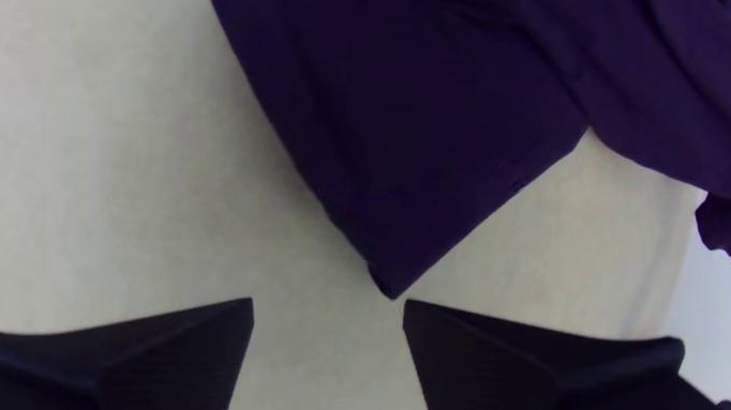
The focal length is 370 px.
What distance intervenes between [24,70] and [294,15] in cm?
12.0

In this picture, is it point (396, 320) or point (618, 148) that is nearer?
point (396, 320)

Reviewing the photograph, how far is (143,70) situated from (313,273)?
0.122 m

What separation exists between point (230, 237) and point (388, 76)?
103mm

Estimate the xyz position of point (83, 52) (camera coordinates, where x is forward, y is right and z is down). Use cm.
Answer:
(10.8, -11.2, -6.3)

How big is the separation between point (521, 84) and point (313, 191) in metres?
0.141

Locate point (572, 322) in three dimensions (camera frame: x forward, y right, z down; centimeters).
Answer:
(31.7, 21.1, 11.5)

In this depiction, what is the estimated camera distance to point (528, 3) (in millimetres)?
194

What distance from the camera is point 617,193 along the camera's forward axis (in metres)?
0.301

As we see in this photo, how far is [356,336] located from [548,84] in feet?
0.651

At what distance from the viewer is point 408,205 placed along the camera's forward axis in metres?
0.181

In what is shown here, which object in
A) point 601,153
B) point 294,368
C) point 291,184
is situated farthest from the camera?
point 601,153

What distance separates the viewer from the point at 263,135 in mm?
151

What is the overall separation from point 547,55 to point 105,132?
25.2 cm

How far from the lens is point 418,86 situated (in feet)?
0.569

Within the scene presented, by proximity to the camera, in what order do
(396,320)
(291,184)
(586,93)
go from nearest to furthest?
(291,184)
(396,320)
(586,93)

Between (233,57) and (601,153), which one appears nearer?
(233,57)

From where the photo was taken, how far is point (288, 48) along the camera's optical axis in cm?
14.1

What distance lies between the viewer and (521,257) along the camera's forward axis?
0.246 meters

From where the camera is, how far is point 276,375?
0.183m

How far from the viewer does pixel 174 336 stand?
0.057 m

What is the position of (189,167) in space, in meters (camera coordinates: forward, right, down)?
(0.139, -0.072, -0.016)

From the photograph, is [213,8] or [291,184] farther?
[291,184]
